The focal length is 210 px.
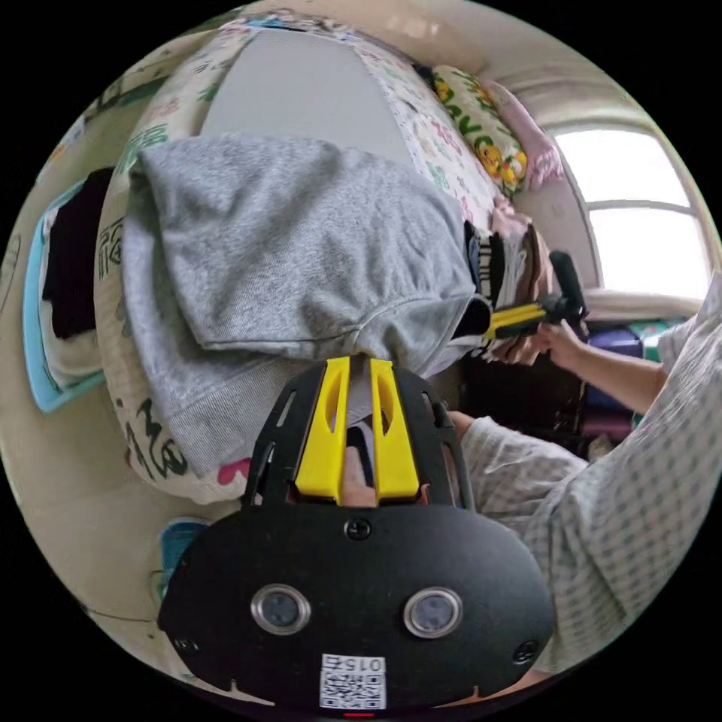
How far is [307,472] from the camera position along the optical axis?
0.064 m

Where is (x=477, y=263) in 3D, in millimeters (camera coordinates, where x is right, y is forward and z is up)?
(342, 530, 306)

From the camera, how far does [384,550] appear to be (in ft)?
0.131

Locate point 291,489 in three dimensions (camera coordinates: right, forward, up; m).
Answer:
(-0.023, 0.060, -0.039)

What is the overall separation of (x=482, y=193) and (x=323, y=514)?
1189 millimetres

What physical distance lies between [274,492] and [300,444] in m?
0.020

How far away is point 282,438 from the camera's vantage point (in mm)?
74

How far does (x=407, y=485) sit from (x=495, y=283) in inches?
26.50

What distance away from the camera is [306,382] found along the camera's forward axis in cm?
9.7

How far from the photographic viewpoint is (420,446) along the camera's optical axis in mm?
71

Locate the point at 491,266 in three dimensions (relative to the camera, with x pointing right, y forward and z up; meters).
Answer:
(0.386, 0.520, 0.299)

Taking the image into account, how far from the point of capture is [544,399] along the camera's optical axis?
99.6cm

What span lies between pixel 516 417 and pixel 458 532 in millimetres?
1534

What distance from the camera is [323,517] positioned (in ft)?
0.154

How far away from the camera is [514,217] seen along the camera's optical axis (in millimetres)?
672

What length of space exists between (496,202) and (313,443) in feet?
4.369

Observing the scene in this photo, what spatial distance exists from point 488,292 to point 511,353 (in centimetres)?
19.3

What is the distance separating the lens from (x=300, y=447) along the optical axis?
7.1 centimetres
